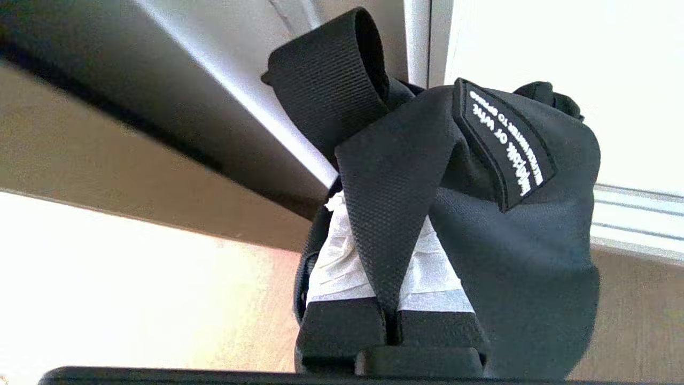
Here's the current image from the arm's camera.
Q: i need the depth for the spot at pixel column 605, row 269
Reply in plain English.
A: The spot at pixel column 605, row 269 is at a depth of 61.2 cm.
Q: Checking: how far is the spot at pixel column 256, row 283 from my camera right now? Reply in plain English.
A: In camera coordinates, the spot at pixel column 256, row 283 has a depth of 72.3 cm.
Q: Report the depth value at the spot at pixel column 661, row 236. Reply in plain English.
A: From the viewpoint of this photo, the spot at pixel column 661, row 236 is 54.6 cm away.
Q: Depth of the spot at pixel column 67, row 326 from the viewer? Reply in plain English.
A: The range from the camera to the spot at pixel column 67, row 326 is 78.3 cm.
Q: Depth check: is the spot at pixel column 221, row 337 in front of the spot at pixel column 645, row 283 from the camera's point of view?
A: No.
